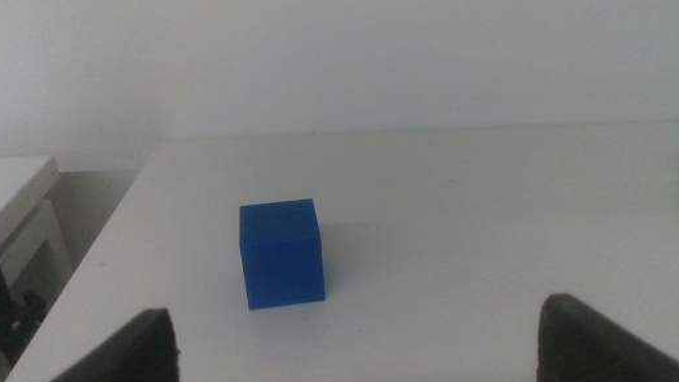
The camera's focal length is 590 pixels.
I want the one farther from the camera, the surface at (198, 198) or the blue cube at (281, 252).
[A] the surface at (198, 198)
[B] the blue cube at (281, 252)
[A] the surface at (198, 198)
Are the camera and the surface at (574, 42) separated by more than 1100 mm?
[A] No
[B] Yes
[A] No
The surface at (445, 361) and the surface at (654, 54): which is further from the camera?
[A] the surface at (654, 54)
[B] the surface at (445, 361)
[A] the surface at (654, 54)
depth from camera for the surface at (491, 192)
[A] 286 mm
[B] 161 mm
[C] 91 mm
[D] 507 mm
[D] 507 mm
